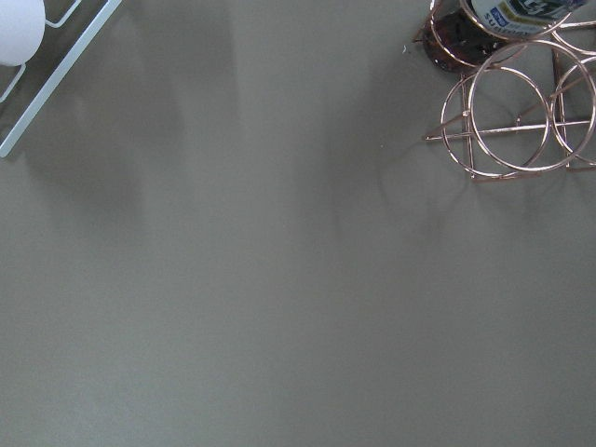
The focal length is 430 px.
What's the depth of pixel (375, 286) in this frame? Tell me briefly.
From where the picture was taken, pixel (375, 286) is about 16.2in away.
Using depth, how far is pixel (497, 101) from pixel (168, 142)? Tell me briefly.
Measured point to point, pixel (497, 101) and pixel (168, 142) are 12.2in apart.
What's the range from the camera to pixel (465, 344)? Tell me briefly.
Looking through the camera, pixel (465, 344) is about 16.3in away.
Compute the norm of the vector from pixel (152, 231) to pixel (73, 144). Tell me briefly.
The distance of pixel (152, 231) from pixel (73, 144) is about 4.3in.
